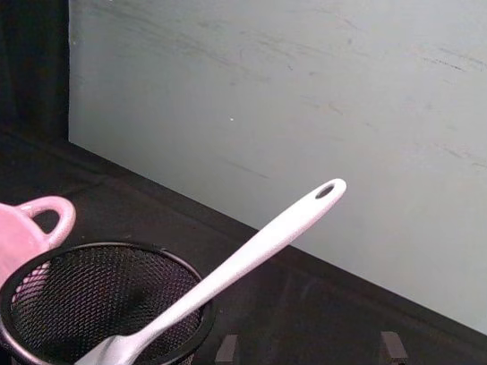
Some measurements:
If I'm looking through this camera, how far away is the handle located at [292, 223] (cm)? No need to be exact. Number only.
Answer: 17
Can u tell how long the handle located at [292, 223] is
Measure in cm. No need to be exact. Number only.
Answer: 13
